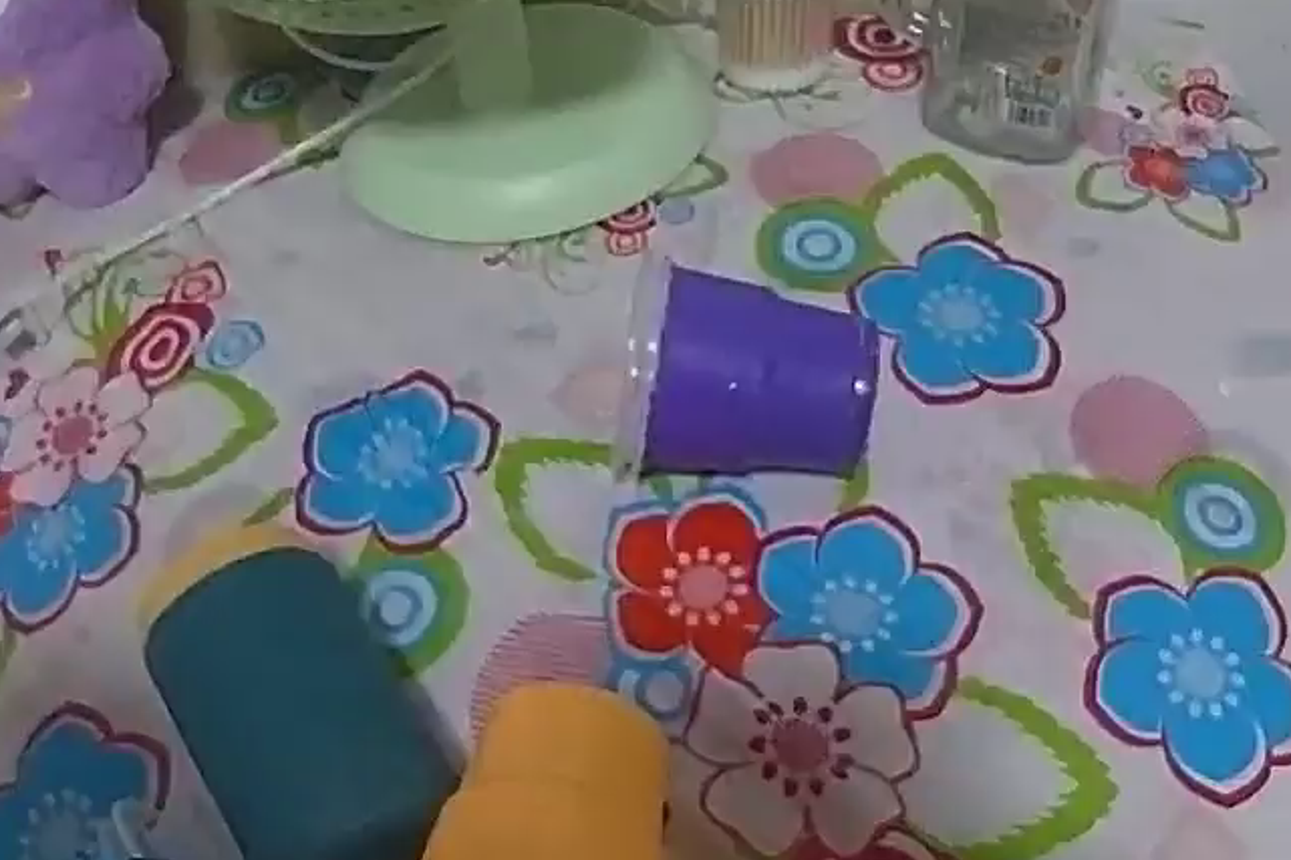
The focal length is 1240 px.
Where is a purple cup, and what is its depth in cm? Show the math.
Location: (758, 377)
Endpoints: (654, 368), (872, 407)
Apparent size = √((872 − 654)² + (407 − 368)²) = 221 px
Physical size ≈ 7.1 cm
Distance from the camera = focal length × physical size ÷ apparent size = 1240 × 7.1 ÷ 221 = 39.8 cm
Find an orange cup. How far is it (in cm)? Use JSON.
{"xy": [546, 856], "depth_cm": 28.1}
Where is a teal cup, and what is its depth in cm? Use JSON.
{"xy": [305, 726], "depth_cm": 32.0}
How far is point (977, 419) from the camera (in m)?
0.444
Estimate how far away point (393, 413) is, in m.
0.456
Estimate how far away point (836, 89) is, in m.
0.574
